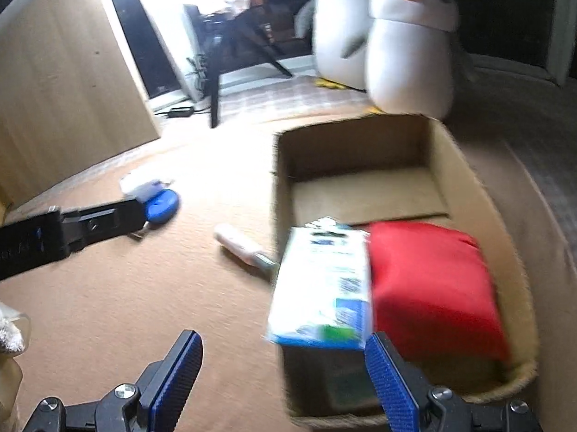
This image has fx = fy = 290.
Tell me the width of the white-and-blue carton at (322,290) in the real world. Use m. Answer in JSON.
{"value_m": 0.060}
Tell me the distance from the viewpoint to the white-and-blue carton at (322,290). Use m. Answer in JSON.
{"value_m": 0.173}
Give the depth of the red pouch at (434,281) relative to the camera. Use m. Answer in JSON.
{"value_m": 0.163}
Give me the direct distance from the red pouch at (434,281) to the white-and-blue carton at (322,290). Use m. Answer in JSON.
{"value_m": 0.073}
